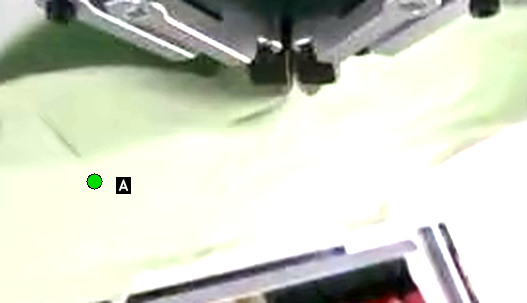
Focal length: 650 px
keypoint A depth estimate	47.8 cm
